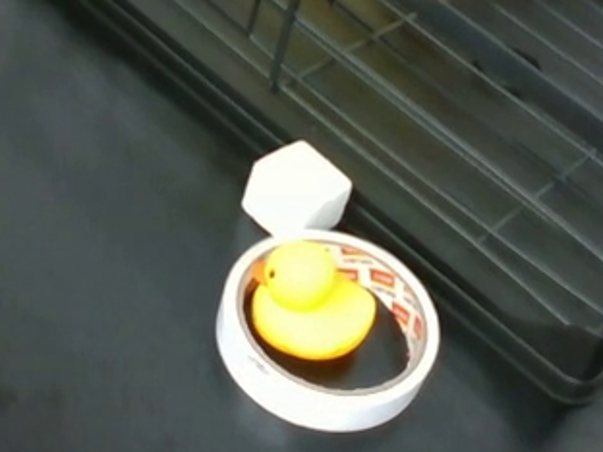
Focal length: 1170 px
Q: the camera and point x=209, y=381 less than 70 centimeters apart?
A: yes
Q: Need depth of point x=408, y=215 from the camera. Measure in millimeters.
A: 531 millimeters
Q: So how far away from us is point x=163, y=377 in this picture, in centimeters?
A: 45.7 centimeters
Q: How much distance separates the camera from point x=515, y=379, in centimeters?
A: 50.0 centimeters
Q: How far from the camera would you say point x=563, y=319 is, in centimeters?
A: 48.4 centimeters
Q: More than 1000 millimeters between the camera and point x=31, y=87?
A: no
